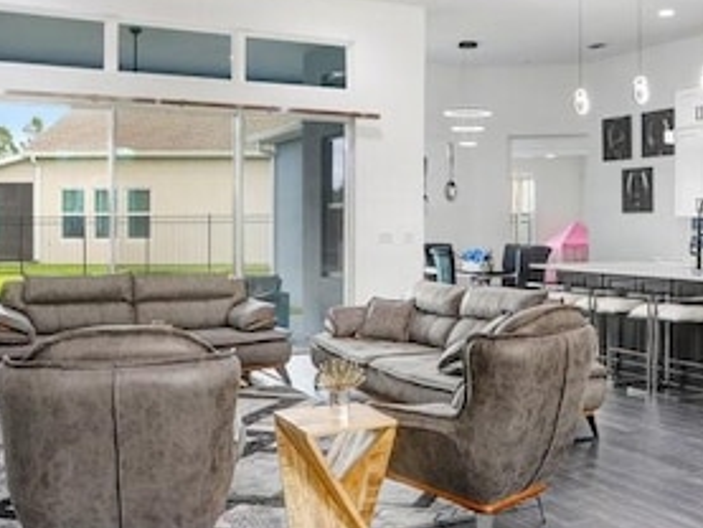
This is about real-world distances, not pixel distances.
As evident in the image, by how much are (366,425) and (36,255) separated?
5.51 metres

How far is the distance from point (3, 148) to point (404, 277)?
403 cm

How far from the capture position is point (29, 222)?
315 inches

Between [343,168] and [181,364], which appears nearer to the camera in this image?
[181,364]

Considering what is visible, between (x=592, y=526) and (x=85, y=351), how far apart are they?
7.58 feet

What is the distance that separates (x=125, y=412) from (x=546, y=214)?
1020 centimetres

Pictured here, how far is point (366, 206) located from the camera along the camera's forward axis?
8.95m

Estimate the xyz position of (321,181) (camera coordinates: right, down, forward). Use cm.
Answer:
(-30, -88, 914)

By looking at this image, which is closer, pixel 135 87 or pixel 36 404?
pixel 36 404

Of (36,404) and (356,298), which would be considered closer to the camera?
(36,404)

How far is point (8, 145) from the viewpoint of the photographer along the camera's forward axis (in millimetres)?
7909

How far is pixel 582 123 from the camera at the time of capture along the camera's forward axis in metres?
11.9

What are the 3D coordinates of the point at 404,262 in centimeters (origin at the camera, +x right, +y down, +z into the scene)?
(59, -2, 923)

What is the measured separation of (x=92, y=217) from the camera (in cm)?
822

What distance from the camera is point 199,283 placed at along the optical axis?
7259mm

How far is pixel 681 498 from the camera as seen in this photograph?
162 inches

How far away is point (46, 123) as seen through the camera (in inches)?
315

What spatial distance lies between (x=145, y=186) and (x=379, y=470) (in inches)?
214

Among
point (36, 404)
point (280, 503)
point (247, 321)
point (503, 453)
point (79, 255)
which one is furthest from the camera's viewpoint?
point (79, 255)

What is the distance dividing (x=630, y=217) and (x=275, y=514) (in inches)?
326

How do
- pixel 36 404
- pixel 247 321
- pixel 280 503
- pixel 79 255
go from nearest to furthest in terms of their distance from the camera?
pixel 36 404 → pixel 280 503 → pixel 247 321 → pixel 79 255

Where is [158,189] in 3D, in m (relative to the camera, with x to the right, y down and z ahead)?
(-1.80, -0.72, 8.39)

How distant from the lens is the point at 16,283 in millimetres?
6861
